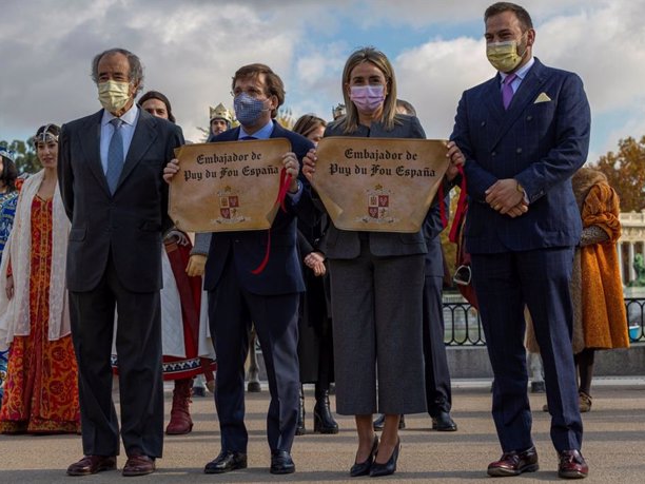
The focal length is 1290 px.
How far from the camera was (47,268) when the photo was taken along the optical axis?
9.74m

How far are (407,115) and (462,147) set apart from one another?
42 cm

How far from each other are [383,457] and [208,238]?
172cm

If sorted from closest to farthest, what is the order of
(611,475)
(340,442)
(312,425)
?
1. (611,475)
2. (340,442)
3. (312,425)

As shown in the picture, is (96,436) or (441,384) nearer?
(96,436)

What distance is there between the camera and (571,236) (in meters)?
6.56

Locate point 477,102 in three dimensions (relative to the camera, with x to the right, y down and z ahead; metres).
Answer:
(0.82, -0.73, 6.76)

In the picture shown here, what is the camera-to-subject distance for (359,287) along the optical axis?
262 inches

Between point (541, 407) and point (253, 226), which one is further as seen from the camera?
point (541, 407)

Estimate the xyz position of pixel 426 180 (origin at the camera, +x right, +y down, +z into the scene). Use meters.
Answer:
(0.54, -0.32, 6.72)

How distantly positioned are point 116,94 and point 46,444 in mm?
2895

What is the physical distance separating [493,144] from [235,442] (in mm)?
2099

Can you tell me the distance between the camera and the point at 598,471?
21.4 feet

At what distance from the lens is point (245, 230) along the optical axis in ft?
22.7

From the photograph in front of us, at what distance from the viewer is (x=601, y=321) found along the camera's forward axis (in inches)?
409

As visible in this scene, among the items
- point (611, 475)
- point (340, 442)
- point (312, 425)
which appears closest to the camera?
point (611, 475)

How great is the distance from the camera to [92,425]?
7053mm

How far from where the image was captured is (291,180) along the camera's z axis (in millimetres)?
6833

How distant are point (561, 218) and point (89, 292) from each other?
255 centimetres

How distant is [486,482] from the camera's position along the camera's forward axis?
6.20 meters

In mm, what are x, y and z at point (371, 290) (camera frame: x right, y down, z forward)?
(255, 252, 6698)

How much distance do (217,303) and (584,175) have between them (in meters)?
4.54

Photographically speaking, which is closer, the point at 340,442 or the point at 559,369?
the point at 559,369
